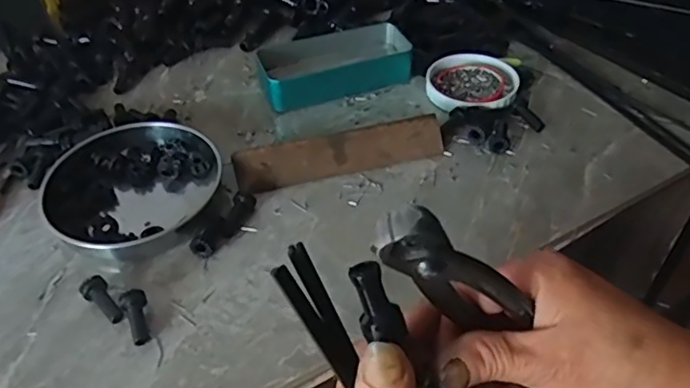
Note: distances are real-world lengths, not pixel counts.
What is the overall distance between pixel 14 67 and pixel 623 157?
0.645m

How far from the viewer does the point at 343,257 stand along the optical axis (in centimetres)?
44.7

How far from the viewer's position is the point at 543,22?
2.335ft

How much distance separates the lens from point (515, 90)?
23.68 inches

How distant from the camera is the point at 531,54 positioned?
65.4cm

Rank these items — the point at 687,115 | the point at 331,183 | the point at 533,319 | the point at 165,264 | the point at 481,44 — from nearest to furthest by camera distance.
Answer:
the point at 533,319 < the point at 165,264 < the point at 331,183 < the point at 687,115 < the point at 481,44

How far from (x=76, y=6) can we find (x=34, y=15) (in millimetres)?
75

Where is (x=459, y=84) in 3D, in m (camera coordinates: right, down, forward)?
(0.117, -0.112, 0.603)

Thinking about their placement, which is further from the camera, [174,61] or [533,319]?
[174,61]

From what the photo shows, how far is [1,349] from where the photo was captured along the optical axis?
0.402 m

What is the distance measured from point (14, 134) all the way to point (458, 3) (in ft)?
1.664

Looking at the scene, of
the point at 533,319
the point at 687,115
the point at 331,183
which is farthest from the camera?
the point at 687,115

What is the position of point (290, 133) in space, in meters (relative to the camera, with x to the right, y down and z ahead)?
(-0.052, -0.058, 0.566)

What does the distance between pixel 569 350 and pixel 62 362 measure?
0.321 metres

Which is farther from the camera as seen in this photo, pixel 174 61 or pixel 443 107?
pixel 174 61

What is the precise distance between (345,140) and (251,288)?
0.158m

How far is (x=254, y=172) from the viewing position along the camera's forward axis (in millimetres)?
503

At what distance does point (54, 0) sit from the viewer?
76.6 cm

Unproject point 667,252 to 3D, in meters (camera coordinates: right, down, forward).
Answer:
(0.494, 0.089, 0.905)

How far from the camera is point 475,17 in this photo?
0.697 metres

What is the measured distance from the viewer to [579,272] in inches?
10.35

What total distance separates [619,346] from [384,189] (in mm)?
279

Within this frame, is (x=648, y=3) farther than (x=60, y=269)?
Yes
